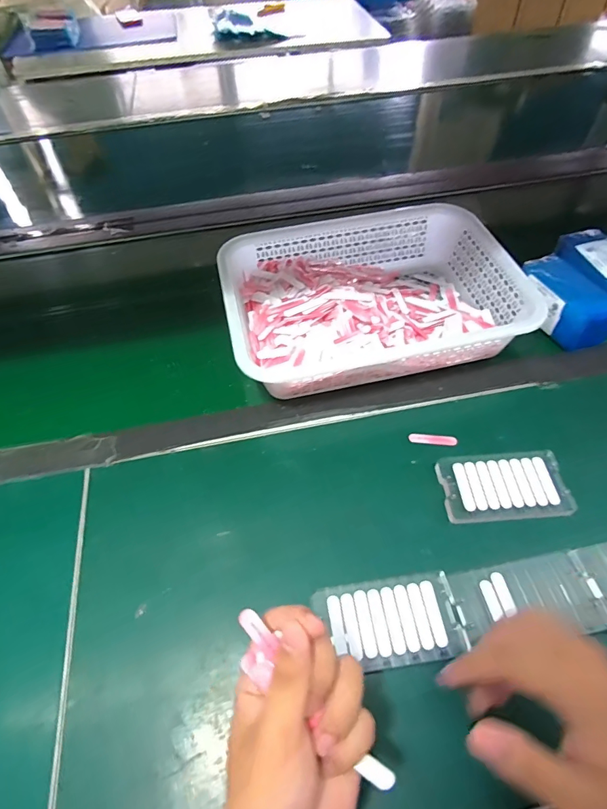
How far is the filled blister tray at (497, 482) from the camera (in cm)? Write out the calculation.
Edge pixels: (444, 501), (570, 491)
Physical size: about 12.9 cm
Apparent size = sqrt((570 - 444)^2 + (501 - 491)^2) = 126 px
Focal length: about 430 px
Distance from the camera = focal length * physical size / apparent size = 430 * 12.9 / 126 = 44.0 cm
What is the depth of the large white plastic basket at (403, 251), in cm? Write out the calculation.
Edge pixels: (232, 353), (541, 294)
Physical size: about 41.3 cm
Apparent size = sqrt((541 - 232)^2 + (353 - 294)^2) = 315 px
Distance from the camera = focal length * physical size / apparent size = 430 * 41.3 / 315 = 56.4 cm
